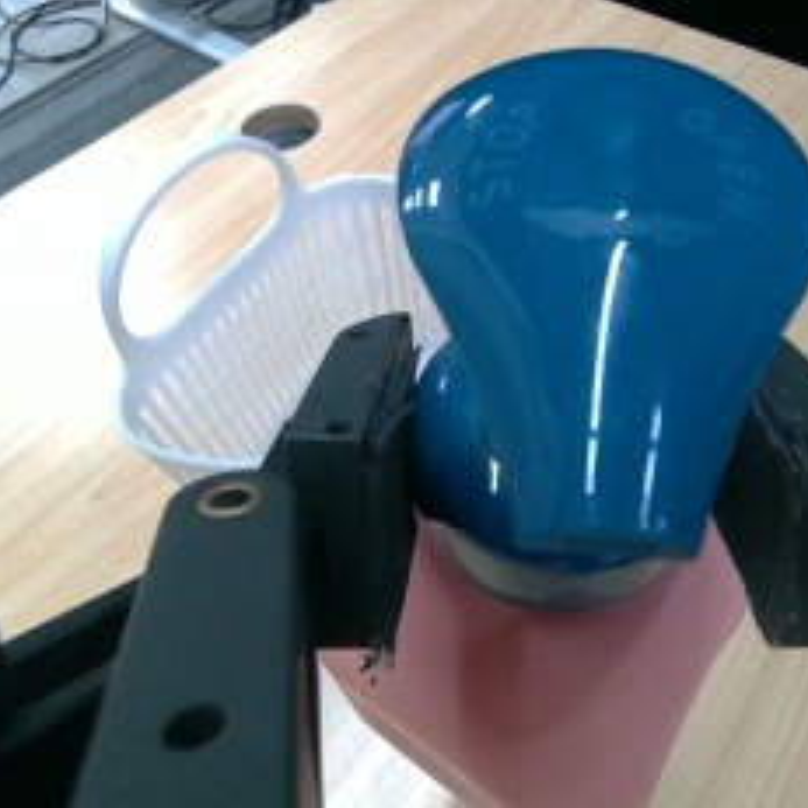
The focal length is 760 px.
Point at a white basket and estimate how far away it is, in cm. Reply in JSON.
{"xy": [320, 274], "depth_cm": 30.8}
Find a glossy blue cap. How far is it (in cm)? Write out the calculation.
Location: (613, 194)
Endpoints: (610, 50), (610, 557)
Size in pixels = 557 - 50 = 507 px
Real size ≈ 5.5 cm
Distance from the camera = focal length · real size / size in pixels = 760 · 5.5 / 507 = 8.2 cm
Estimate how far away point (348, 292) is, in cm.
32.3
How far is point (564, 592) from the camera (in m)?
0.103
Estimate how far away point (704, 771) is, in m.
0.256
